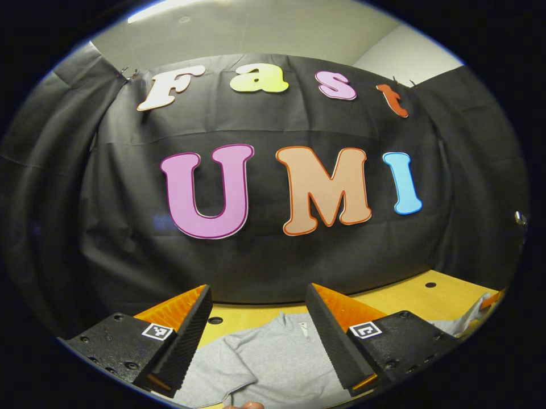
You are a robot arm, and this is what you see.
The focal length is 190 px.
How far is point <379, 239> from me, looking through this camera? -> ~22 in
Please give distance of point <238, 207> from point <306, 99>. -> ~20 in
How far away does point <279, 283> sit from the point where this was shot? -> ~22 in
what is distance of point <329, 116> to the camera -> ~23 in
Along the viewing direction, how far away is point <228, 304>? -> ~22 in
What's the distance to point <306, 99> from the camera position? -> ~23 in
